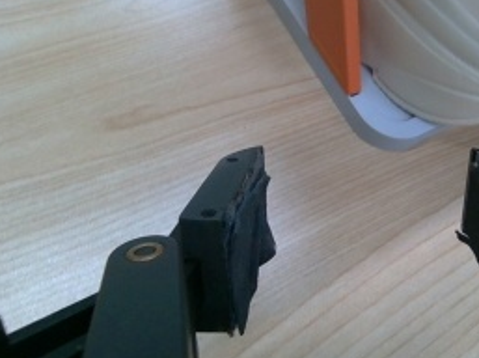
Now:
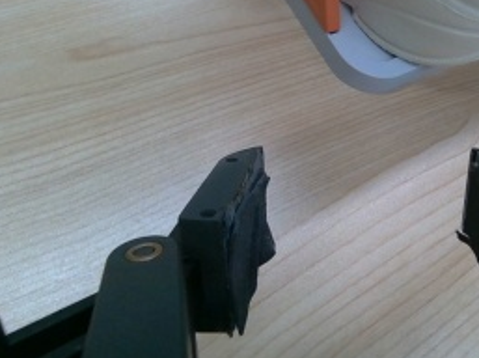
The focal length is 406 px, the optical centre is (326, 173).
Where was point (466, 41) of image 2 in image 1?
out of view
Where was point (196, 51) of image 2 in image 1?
[223, 115]
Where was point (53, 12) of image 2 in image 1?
[89, 83]
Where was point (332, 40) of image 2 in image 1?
[353, 101]
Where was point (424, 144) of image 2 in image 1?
[443, 201]
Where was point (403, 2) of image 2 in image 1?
[422, 69]
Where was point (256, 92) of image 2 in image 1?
[280, 154]
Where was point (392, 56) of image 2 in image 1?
[411, 116]
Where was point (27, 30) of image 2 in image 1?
[65, 102]
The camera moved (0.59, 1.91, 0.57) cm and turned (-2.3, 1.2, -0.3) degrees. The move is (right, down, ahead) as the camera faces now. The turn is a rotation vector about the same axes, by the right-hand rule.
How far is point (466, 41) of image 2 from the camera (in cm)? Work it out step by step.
In image 1: out of view, so can't triangulate
Depth ≈ 16.7 cm
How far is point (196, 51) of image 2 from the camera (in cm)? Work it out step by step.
In image 1: (223, 115)
Lens distortion: small
Corrected for the turn = (223, 115) rotated by (2.3, -1.2, 0.3) degrees = (214, 97)
Shift in y = 97 − 51 = 46 px
Pixels from centre = 97 − 173 = -76 px
Depth = (focal length × move down − pixels from centre × move ahead) ÷ shift = (406 × 1.91 − (-76) × 0.57) ÷ 46 = (775.46 − (-43.32)) ÷ 46 = 818.78 ÷ 46 = 17.8 cm
